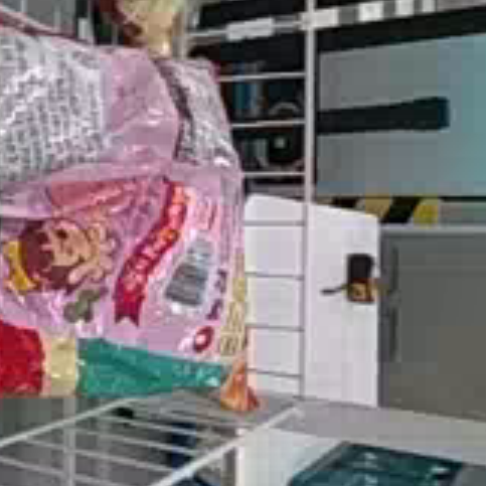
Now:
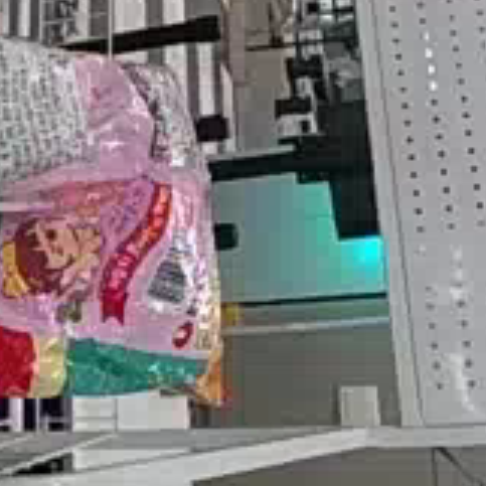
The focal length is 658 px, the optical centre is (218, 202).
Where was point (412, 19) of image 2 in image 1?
out of view
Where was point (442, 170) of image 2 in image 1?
out of view
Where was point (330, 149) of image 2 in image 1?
out of view
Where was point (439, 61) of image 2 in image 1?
out of view
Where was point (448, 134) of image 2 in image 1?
out of view
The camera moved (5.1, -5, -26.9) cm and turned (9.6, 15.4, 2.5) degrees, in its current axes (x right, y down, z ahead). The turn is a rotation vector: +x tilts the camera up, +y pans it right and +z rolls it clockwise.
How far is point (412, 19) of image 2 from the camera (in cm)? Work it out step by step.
Match in image 1: out of view, so can't triangulate
Depth by eye ≈ 59.9 cm
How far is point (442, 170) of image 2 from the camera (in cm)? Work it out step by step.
Match in image 1: out of view, so can't triangulate
Depth by eye ≈ 56.1 cm
